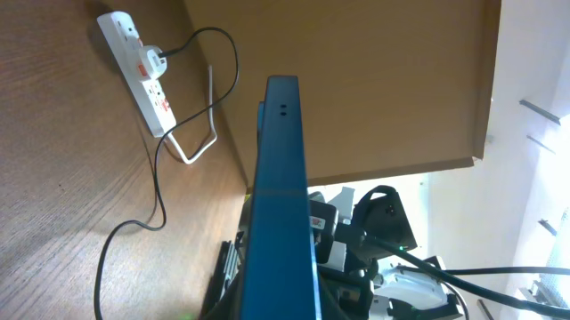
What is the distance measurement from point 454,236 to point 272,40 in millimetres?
3610

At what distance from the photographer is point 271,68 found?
2.777ft

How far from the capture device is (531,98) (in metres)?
2.57

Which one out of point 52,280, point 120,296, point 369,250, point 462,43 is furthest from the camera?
point 462,43

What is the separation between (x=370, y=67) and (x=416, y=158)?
36.2cm

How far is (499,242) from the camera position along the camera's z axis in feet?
11.27

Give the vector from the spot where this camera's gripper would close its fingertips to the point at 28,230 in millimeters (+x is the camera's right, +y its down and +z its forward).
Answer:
(-250, 35, 184)

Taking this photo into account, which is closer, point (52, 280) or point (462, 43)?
point (52, 280)

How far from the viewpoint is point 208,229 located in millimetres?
668

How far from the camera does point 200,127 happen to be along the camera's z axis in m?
0.73

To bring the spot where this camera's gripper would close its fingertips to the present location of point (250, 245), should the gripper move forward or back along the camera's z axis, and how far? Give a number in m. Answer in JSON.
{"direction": "back", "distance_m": 0.020}

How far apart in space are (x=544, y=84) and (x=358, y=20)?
2.71m

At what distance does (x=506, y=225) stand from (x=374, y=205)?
395.1 cm

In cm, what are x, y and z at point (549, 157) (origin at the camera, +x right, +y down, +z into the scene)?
(250.7, -2.8, 272.3)

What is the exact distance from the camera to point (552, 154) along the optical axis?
8.770 feet

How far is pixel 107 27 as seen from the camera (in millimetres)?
431

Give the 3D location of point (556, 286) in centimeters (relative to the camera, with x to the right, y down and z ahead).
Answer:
(280.1, 130.7, 297.2)

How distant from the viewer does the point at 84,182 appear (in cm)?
35.2

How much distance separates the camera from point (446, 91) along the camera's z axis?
33.24 inches

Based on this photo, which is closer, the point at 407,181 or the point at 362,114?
the point at 362,114

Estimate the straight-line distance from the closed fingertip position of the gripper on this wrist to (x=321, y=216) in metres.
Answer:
0.10

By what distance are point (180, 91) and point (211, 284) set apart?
437 mm

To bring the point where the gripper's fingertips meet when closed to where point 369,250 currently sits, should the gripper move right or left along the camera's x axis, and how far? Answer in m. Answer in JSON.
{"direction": "right", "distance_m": 0.079}

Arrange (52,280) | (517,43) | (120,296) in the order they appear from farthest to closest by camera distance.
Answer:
(517,43), (120,296), (52,280)

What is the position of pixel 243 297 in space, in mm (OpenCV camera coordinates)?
(-9, 31, 65)

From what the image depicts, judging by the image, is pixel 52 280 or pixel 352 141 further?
pixel 352 141

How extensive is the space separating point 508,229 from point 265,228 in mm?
4234
